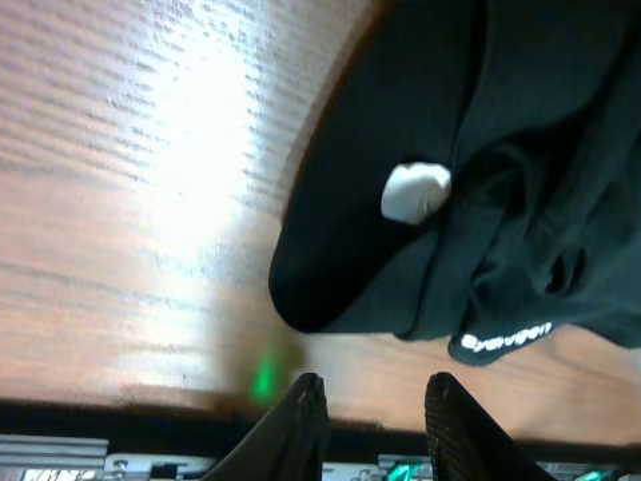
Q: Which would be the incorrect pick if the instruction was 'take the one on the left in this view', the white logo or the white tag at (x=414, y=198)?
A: the white logo
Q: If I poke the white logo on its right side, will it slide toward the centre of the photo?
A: yes
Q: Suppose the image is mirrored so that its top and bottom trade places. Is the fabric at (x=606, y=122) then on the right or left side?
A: right
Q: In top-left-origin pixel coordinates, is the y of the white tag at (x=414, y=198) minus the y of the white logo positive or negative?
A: negative
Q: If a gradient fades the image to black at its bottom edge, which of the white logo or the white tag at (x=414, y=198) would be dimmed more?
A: the white logo
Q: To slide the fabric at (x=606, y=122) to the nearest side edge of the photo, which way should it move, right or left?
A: right
